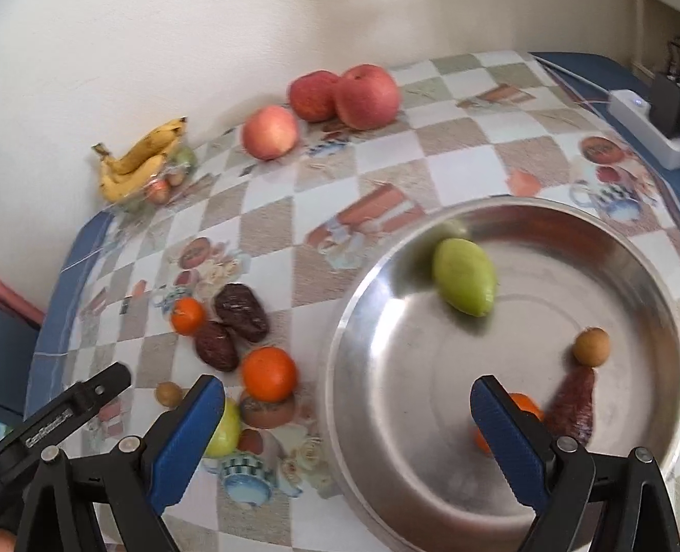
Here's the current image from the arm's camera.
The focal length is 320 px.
<question>Report the depth value at the small brown fruit seen at <592, 346>.
(A) 13.4 cm (B) 8.8 cm</question>
<answer>(A) 13.4 cm</answer>
<question>Report the depth value at the date seen at <573, 408>.
(A) 5.1 cm (B) 7.8 cm (C) 12.1 cm</question>
<answer>(C) 12.1 cm</answer>
<question>Report the depth value at the steel bowl seen at <450, 528>.
(A) 25.6 cm (B) 12.3 cm</question>
<answer>(B) 12.3 cm</answer>
<question>Report the depth value at the spot at pixel <380, 208>.
(A) 18.0 cm (B) 26.4 cm (C) 12.2 cm</question>
<answer>(B) 26.4 cm</answer>
